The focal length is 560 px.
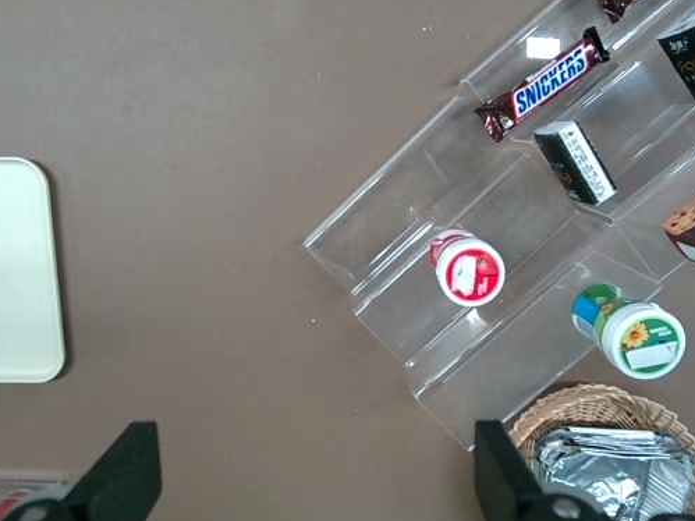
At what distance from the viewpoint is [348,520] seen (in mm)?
675

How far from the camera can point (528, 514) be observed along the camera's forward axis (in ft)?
0.331

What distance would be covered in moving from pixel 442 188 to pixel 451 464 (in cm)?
32.5

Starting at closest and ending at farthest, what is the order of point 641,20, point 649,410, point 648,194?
point 648,194 → point 641,20 → point 649,410

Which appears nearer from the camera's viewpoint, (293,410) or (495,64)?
(495,64)

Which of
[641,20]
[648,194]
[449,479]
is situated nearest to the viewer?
[648,194]

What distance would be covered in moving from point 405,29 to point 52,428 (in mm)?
598

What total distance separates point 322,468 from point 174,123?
1.396 feet

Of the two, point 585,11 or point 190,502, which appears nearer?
point 585,11

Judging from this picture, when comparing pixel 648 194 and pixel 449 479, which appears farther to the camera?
pixel 449 479

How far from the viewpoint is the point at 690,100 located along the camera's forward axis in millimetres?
557

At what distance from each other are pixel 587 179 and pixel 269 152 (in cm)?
31.8

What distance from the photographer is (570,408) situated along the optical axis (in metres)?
0.603

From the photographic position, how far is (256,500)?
0.671 m

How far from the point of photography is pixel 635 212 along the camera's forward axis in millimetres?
491

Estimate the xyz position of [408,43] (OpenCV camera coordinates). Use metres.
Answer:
(0.063, -0.223, 0.559)

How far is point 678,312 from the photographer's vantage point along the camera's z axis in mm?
608

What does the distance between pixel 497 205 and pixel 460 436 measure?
242 mm

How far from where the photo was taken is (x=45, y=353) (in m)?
0.638

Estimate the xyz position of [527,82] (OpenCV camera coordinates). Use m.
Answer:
(0.159, -0.158, 0.482)

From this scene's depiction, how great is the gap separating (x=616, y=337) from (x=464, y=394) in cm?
19.4

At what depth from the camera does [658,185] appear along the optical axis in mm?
454

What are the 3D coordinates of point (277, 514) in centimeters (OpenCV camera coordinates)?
(-8.2, 30.1, 67.4)
